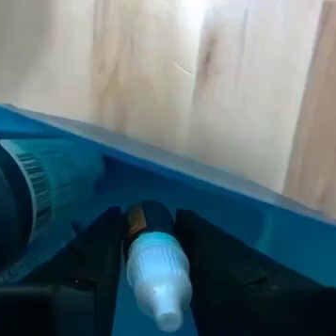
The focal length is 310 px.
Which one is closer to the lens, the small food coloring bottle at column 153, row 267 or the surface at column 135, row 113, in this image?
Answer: The small food coloring bottle at column 153, row 267
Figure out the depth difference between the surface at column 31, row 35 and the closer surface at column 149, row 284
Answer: ~3.8 centimetres
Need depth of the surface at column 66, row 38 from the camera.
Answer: ~11.0 centimetres
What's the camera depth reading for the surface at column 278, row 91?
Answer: ~12.0 centimetres
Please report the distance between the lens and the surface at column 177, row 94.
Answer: ~11.7 centimetres
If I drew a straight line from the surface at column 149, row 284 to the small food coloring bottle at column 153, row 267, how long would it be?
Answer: ~0.4 centimetres
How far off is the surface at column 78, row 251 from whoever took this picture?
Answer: ~6.9 centimetres
